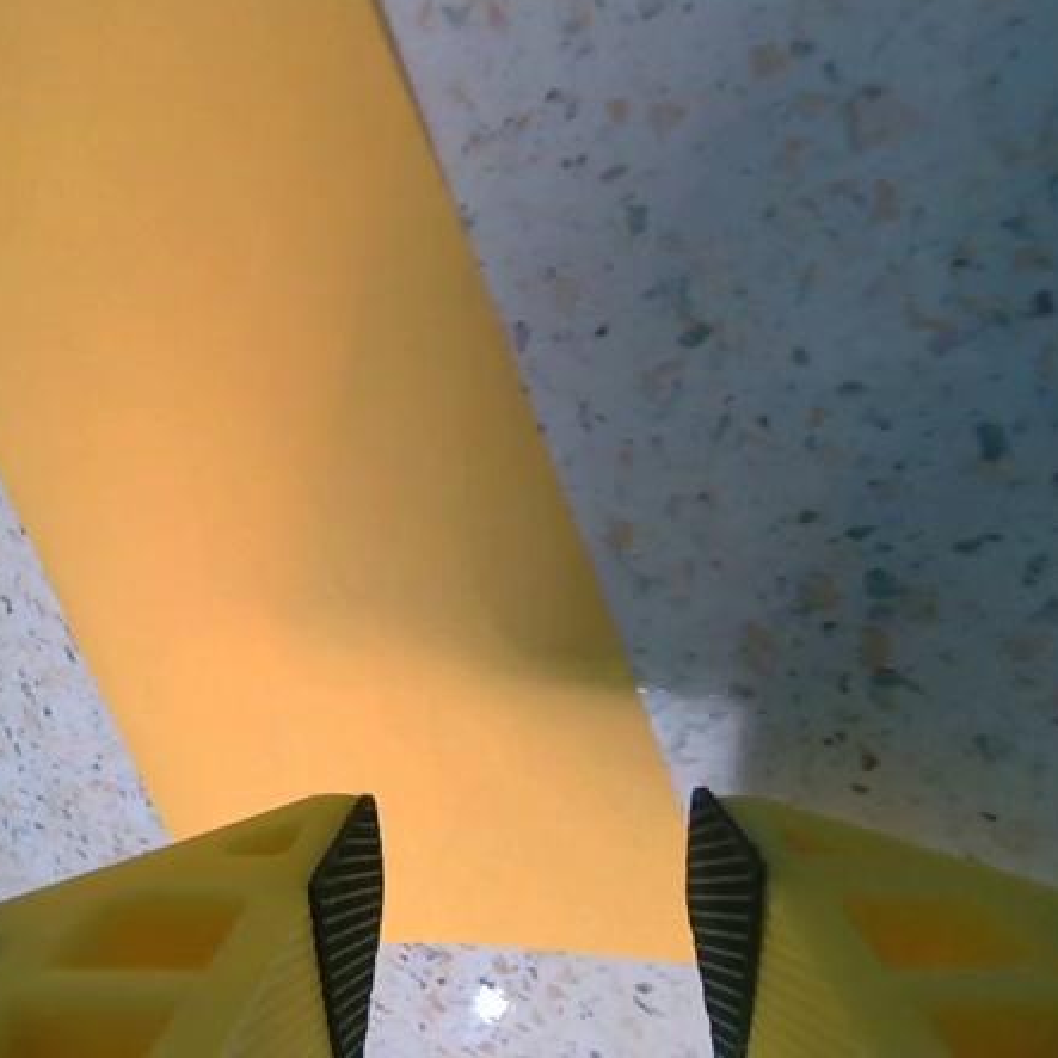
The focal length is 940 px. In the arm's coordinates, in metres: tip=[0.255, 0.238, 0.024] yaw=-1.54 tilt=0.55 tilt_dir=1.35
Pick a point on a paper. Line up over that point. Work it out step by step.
Paper: at (132, 139)
Spot straight below the gripper: (608, 758)
Gap right in the image ≈ -0.064 m
Gap up in the image ≈ 0.068 m
Image right, in the arm's axes = (cos(yaw), sin(yaw)) = (cos(-1.54), sin(-1.54)) = (0.031, -1.000)
Image up, in the arm's axes = (-sin(yaw), cos(yaw)) = (1.000, 0.031)
Move = gap right · image right + gap up · image up = -0.064 · (0.031, -1.000) + 0.068 · (1.000, 0.031) = (0.066, 0.066) m
Target = tip + move = (0.255, 0.238) + (0.066, 0.066) = (0.321, 0.304) m
Distance to move = √(0.066² + 0.066²) = 0.093 m
Lined up to begin with (within 0.02 m)? 0.093 ≥ 0.02, so no
